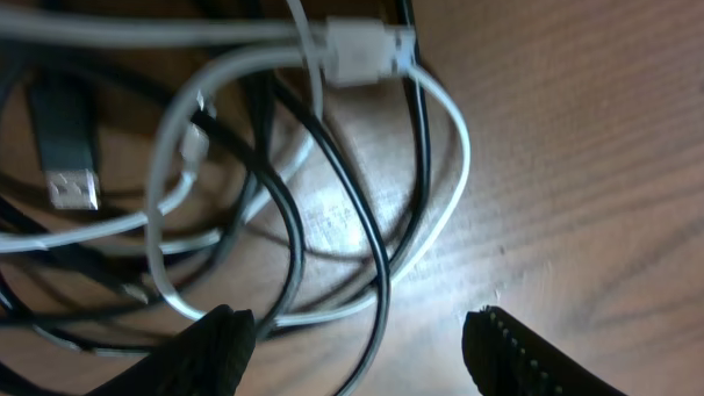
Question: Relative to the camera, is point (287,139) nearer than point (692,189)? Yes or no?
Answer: Yes.

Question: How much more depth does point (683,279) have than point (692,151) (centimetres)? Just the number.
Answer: 3.1

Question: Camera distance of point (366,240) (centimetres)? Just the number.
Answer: 14.7

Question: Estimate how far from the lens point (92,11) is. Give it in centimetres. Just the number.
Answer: 10.5

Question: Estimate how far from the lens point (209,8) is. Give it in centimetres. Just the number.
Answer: 10.7

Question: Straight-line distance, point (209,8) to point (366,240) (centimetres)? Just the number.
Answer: 9.3

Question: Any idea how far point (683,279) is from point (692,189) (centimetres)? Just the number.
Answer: 5.0

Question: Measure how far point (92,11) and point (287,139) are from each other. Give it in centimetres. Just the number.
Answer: 6.4

